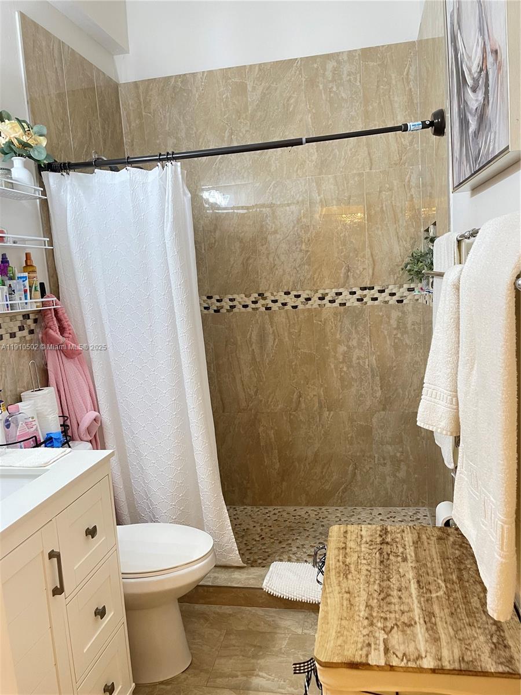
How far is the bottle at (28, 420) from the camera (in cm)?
188.7
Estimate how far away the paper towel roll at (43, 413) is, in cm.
201.4
